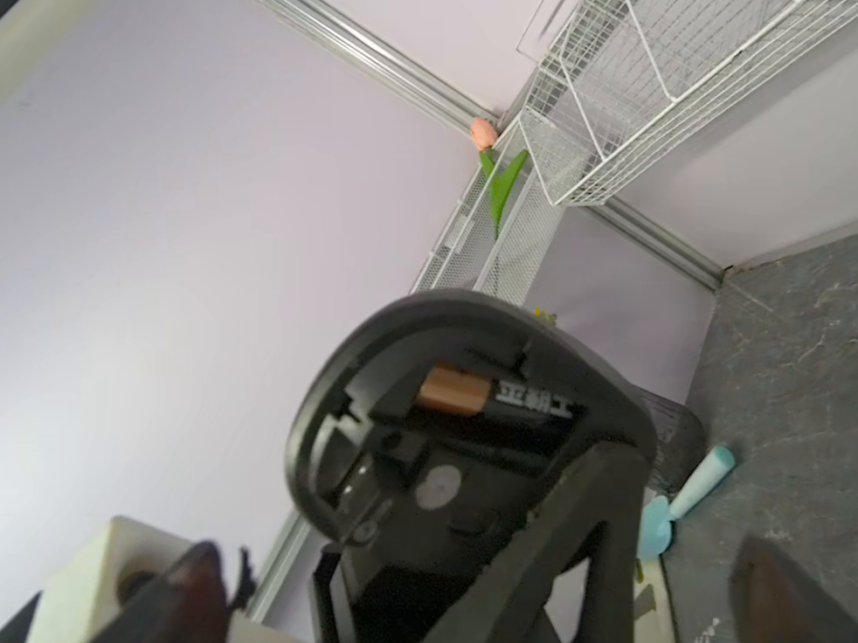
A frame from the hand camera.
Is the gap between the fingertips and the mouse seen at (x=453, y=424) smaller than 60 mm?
Yes.
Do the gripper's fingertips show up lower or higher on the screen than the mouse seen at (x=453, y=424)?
Lower.
